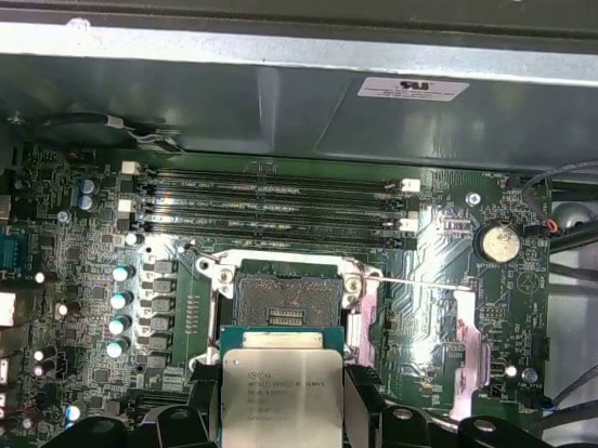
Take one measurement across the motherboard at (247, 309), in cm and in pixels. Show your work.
Actual size ≈ 28.3 cm
Opposite edges: (34, 300), (545, 322)
Size in pixels = √((545 − 34)² + (322 − 300)²) = 511 px
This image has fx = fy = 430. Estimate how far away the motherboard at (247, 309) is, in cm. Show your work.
Distance = focal length × actual size ÷ size in pixels = 430 × 28.3 ÷ 511 = 23.8 cm
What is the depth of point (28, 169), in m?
0.25
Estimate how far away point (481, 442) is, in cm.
10.0
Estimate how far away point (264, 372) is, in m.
0.15
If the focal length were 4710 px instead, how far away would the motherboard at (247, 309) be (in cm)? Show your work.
Distance = focal length × actual size ÷ size in pixels = 4710 × 28.3 ÷ 511 = 260.8 cm
